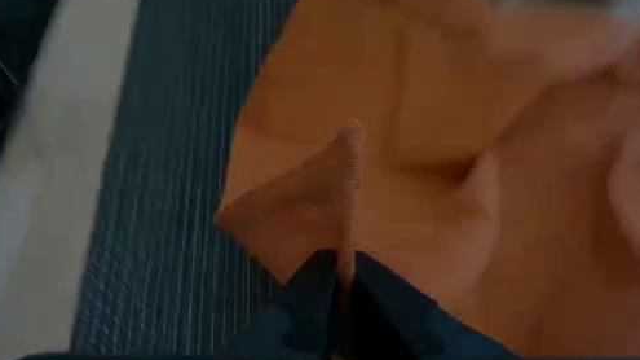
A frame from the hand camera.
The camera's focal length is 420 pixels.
Looking at this photo, what's the depth of the surface at <335, 251>? Round it. Say it as you would aloud.
Ten centimetres.
Distance of the surface at <87, 350> from the lens? Round it. Say it as you would aloud.
Twenty-five centimetres.
Report the point-to-point distance between the surface at <87, 350> and the surface at <401, 317>. Round it. Say it as you would aloud.
Twenty-six centimetres.
Could you estimate how far the surface at <88, 266> is from the camera? Round it. Say it as you would aloud.
Twenty-eight centimetres.
What depth does the camera see the surface at <401, 317> at? Round it. Say it as you would aloud.
Seven centimetres.
Which is at less depth: the surface at <190, 263> or the surface at <215, 167>?
The surface at <190, 263>.
What's the depth to the surface at <146, 79>? Round it. Say it as you would aloud.
Thirty-eight centimetres.
Give the 3D distance separating the surface at <88, 266> and the surface at <146, 79>. Round it. Say it as you would aloud.
Eighteen centimetres.
